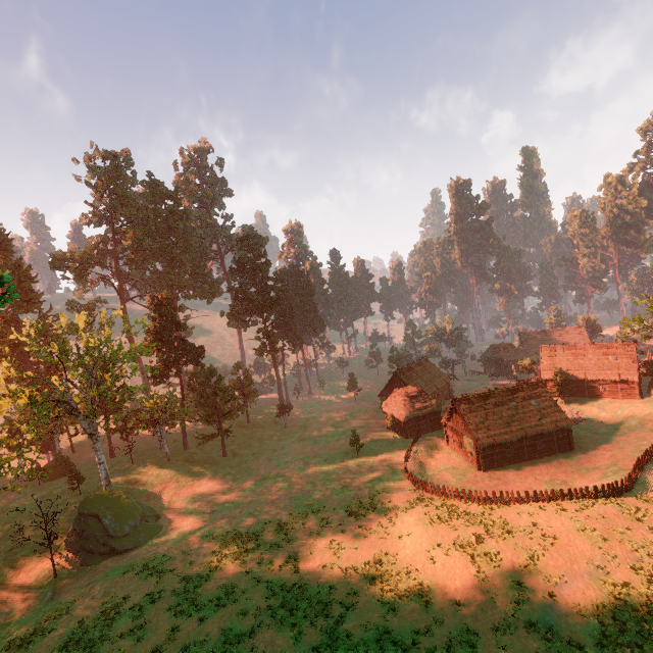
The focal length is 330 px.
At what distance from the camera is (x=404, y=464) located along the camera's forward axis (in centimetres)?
3784

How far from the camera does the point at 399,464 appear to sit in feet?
133

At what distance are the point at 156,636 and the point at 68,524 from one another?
70.0 feet

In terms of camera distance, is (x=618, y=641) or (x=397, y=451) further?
(x=397, y=451)

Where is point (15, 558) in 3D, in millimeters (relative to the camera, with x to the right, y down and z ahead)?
(-29974, 22395, 31500)

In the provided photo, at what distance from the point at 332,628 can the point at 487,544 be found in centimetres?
1211

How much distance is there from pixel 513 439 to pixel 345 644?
28770 millimetres

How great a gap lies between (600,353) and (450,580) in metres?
48.1

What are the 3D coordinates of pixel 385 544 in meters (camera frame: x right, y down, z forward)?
(4.90, 18.20, 27.28)

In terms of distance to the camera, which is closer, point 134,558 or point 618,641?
point 618,641

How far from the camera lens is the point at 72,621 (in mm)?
24031

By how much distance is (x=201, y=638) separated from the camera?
69.6 ft

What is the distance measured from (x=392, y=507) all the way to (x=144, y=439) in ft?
157

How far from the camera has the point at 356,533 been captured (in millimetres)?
29406

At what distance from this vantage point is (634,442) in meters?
37.2

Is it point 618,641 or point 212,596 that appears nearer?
point 618,641

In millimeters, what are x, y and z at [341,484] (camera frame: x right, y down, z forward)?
(1749, 18634, 38594)

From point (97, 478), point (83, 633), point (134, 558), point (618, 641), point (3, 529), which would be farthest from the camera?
point (97, 478)

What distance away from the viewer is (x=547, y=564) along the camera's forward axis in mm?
21312

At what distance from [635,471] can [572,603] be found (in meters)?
17.2

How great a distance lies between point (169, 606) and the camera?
2408cm

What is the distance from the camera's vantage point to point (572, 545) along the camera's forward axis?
22.3 meters

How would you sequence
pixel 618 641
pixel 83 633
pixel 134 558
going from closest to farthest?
pixel 618 641
pixel 83 633
pixel 134 558
